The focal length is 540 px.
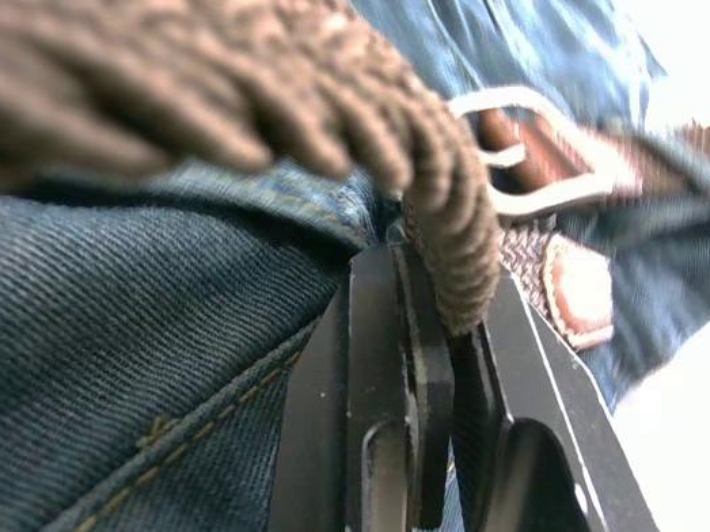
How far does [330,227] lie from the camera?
0.099 m

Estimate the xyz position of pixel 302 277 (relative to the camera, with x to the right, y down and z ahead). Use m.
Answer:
(-0.010, 0.002, 0.101)

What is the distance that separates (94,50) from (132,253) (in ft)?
0.140

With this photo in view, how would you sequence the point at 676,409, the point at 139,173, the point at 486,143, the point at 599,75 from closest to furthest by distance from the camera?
the point at 139,173 < the point at 486,143 < the point at 676,409 < the point at 599,75

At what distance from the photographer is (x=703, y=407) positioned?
19.8cm

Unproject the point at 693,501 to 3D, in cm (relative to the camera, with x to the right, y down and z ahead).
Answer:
(11.4, 7.9, 17.5)

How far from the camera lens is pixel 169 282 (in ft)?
0.278

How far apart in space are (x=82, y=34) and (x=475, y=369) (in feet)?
0.170

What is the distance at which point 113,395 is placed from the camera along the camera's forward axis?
0.079 metres

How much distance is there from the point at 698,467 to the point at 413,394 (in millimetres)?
176

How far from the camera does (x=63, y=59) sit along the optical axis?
0.141ft

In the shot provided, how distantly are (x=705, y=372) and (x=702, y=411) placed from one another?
0.018 metres

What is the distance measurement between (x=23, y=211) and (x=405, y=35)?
0.429 ft

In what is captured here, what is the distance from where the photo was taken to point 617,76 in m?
0.271

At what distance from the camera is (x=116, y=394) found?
0.079 m

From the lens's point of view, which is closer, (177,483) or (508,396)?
(508,396)

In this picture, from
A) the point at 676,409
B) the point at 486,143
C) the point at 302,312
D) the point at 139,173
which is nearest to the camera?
the point at 139,173

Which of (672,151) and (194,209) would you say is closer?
(194,209)

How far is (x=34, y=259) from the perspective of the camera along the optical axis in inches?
2.91

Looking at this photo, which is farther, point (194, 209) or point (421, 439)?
point (194, 209)

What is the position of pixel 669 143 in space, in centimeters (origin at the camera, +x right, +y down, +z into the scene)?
(10.8, -4.2, 17.8)

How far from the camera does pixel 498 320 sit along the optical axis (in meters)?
0.068
